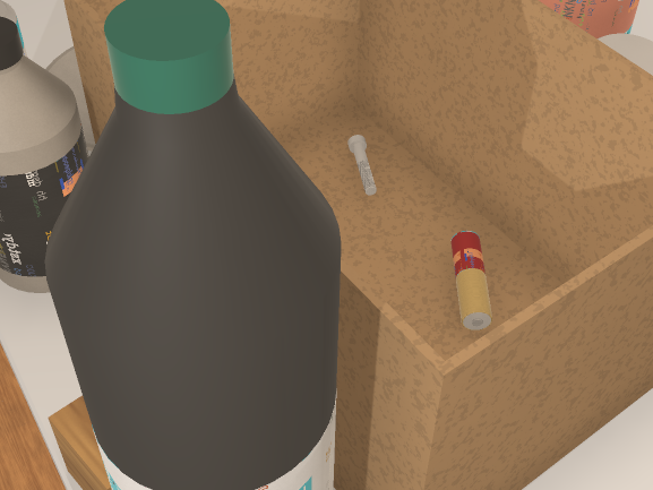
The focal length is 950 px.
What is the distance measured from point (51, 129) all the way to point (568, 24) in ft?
0.901

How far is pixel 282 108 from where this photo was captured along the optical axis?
64.8cm

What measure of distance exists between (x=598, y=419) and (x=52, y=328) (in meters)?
0.312

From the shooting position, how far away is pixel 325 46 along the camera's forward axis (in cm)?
63.6

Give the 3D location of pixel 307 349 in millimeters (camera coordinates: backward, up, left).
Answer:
(-283, -31, 6)

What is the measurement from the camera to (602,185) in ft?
1.678

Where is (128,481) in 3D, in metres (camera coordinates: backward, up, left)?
(-0.326, -0.080, 0.067)

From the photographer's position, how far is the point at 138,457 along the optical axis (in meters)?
0.306

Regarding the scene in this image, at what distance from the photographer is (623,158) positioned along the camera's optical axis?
19.27 inches

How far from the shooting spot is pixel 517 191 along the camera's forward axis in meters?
0.578

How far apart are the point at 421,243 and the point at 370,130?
11.4cm

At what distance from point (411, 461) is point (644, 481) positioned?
0.562 ft

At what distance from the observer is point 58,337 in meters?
0.554

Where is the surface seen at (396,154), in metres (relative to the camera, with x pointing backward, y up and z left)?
(-0.661, 0.064, -0.049)

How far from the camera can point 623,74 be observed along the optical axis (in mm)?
463

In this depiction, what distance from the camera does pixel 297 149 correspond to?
2.173 ft

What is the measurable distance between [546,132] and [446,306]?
120mm
